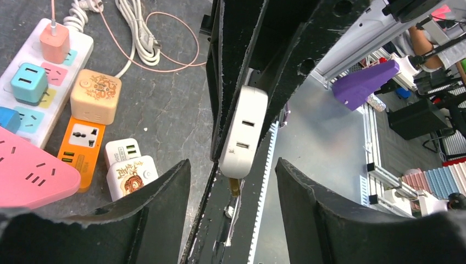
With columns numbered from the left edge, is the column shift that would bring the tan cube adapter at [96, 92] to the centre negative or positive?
Positive.
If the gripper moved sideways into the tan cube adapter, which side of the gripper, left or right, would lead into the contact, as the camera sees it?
Left.
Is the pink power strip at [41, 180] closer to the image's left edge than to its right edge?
Yes.
